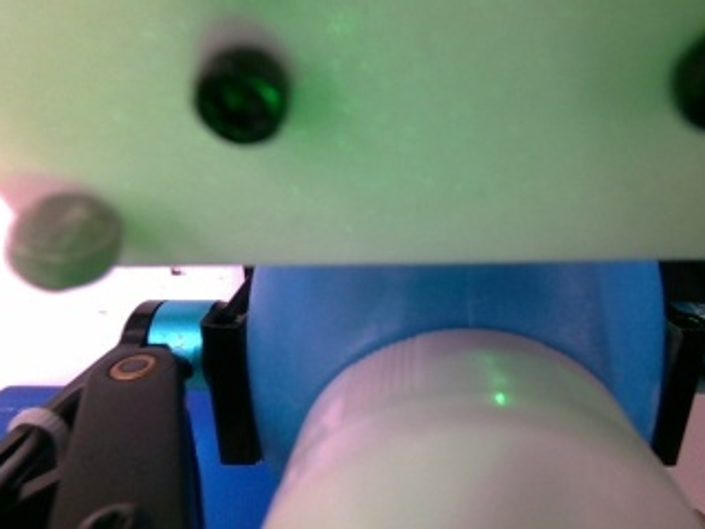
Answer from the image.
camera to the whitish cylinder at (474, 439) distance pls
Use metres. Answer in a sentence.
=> The picture puts the whitish cylinder at (474, 439) at a depth of 0.054 metres.
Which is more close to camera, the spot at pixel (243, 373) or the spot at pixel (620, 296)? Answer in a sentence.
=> When the spot at pixel (243, 373) and the spot at pixel (620, 296) are compared by distance to the camera, the closer is the spot at pixel (620, 296).
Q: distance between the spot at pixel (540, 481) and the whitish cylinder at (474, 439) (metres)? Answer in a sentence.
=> Going straight from the spot at pixel (540, 481) to the whitish cylinder at (474, 439) covers 0.008 metres.
